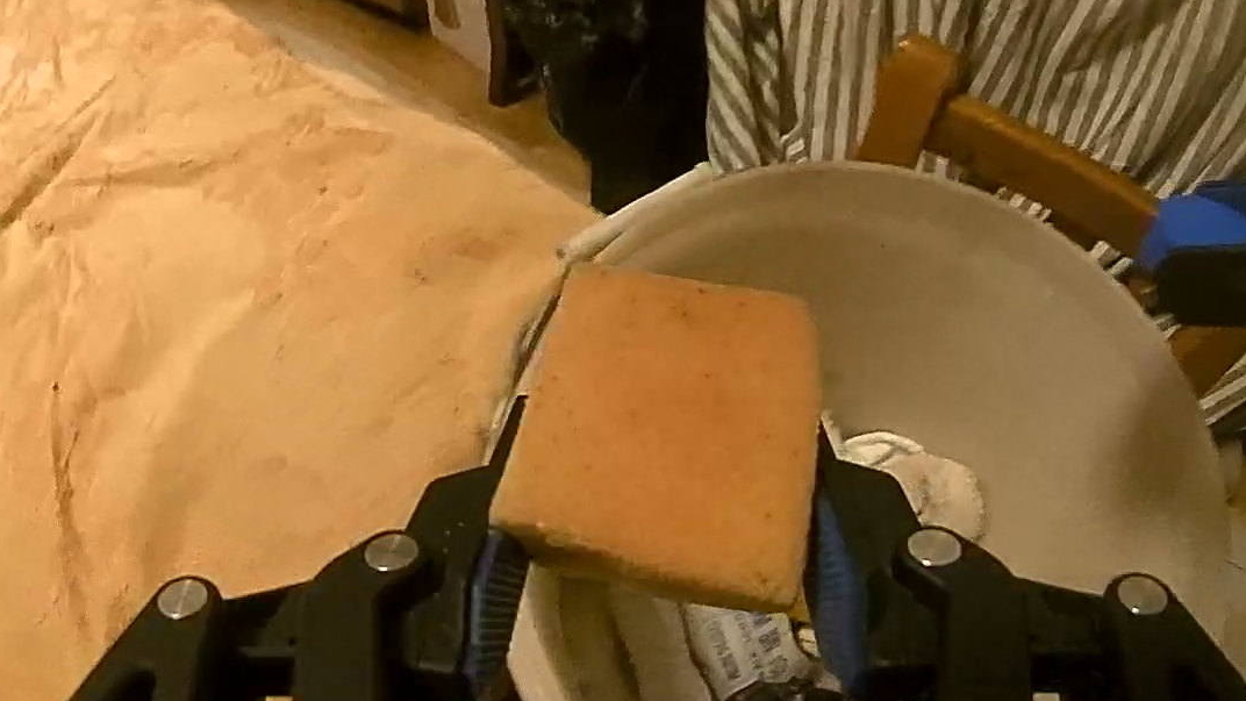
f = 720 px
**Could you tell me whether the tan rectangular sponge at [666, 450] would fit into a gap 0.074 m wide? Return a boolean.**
true

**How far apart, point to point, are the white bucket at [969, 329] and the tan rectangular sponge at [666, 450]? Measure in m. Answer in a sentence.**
The white bucket at [969, 329] and the tan rectangular sponge at [666, 450] sit about 0.256 m from each other.

